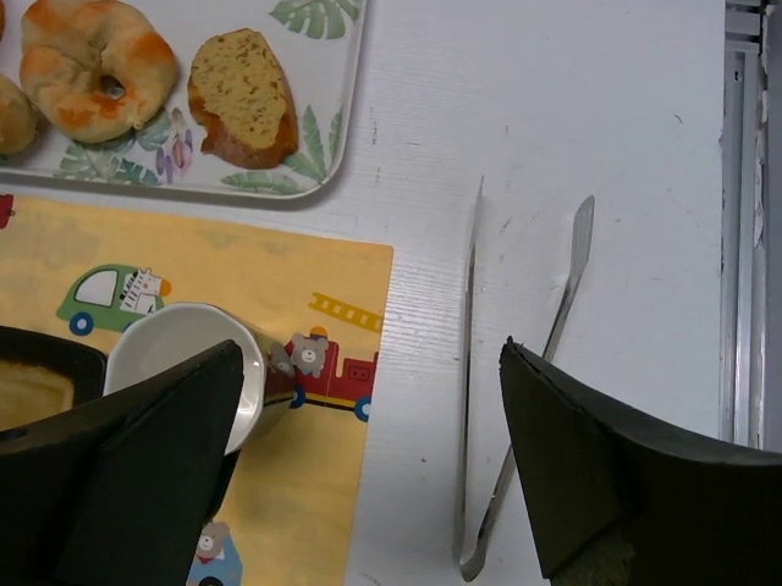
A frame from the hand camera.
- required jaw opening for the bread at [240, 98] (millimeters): 79
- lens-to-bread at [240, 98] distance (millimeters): 360
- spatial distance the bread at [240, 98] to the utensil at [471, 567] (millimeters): 378
